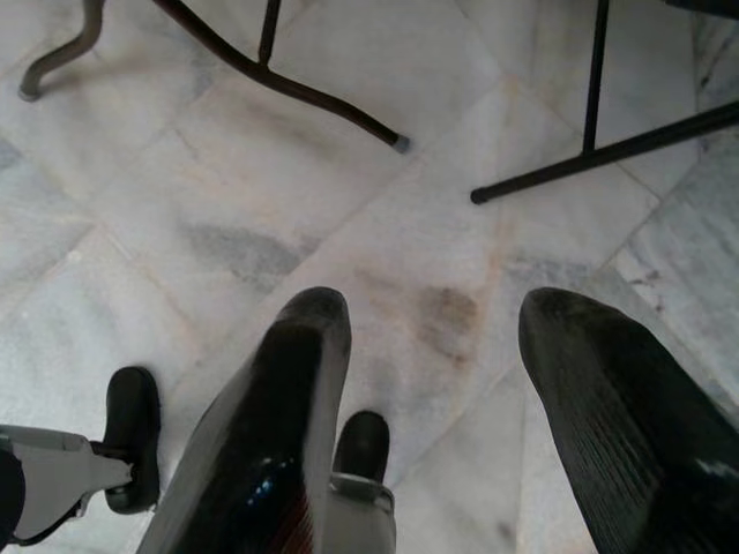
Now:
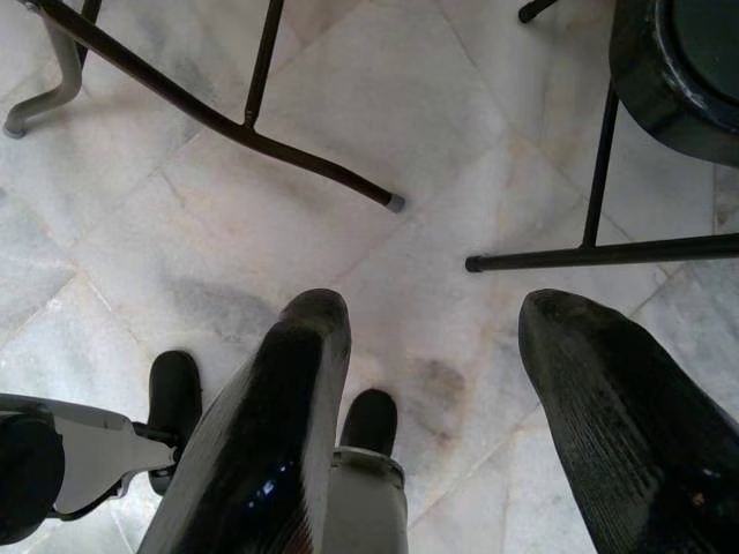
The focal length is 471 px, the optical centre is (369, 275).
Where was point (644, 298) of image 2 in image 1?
[640, 221]
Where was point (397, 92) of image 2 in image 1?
[396, 44]
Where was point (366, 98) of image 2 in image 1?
[367, 51]
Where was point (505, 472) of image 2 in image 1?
[520, 390]
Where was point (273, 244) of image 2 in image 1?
[285, 188]
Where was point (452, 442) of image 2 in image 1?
[467, 364]
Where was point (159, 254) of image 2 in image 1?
[175, 203]
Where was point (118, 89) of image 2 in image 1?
[127, 52]
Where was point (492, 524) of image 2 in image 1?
[511, 440]
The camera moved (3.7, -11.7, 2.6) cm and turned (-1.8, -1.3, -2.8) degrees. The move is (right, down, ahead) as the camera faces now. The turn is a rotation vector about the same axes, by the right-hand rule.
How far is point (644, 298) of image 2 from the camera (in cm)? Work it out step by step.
In image 1: (640, 221)
Lens distortion: small
Corrected for the turn = (640, 221) rotated by (1.8, 1.3, 2.8) degrees = (658, 219)
Disparity in y = 219 - 298 = -79 px
Pixels from centre = 219 - 275 = -56 px
Depth = (focal length · move down - pixels from centre · move ahead) / disparity = (471 · (-11.7) - (-56) · 2.6) / (-79) = (-5510.7 - (-145.6)) / (-79) = -5365.1 / (-79) = 67.9 cm
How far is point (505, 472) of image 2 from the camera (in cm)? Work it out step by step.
In image 1: (520, 390)
Lens distortion: small
Corrected for the turn = (520, 390) rotated by (1.8, 1.3, 2.8) degrees = (525, 383)
Disparity in y = 383 - 472 = -89 px
Pixels from centre = 383 - 275 = 108 px
Depth = (focal length · move down - pixels from centre · move ahead) / disparity = (471 · (-11.7) - 108 · 2.6) / (-89) = (-5510.7 - 280.8) / (-89) = -5791.5 / (-89) = 65.1 cm
